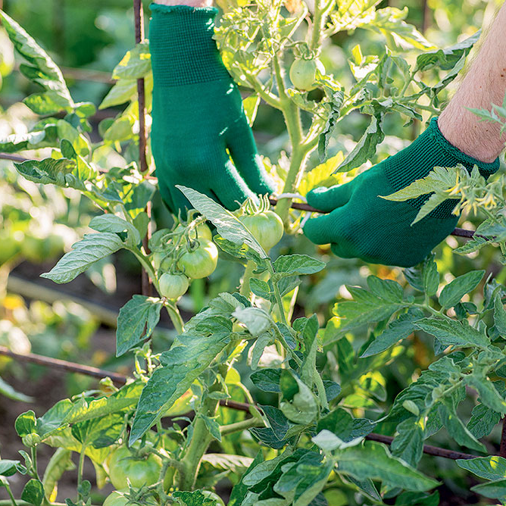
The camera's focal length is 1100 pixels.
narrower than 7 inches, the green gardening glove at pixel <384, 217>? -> Yes.
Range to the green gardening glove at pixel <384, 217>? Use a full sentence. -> The green gardening glove at pixel <384, 217> lies at roughly 38.4 inches from the camera.
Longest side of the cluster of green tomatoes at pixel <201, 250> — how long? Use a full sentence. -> Judging from the image, the cluster of green tomatoes at pixel <201, 250> is about 4.6 inches long.
